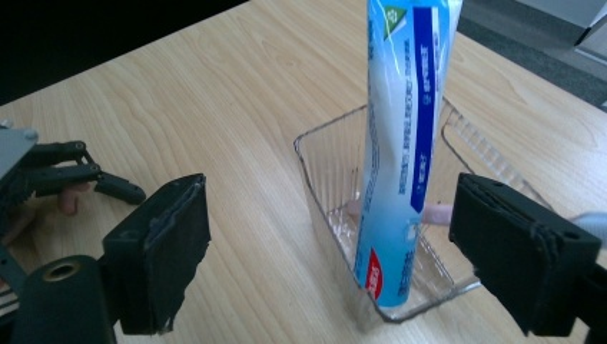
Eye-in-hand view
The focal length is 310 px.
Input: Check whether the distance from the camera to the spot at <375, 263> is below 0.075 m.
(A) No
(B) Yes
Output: A
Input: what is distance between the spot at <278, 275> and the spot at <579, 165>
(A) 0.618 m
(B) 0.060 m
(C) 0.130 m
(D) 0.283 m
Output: D
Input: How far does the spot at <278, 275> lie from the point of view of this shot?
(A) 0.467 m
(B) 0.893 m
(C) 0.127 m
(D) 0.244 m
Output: D
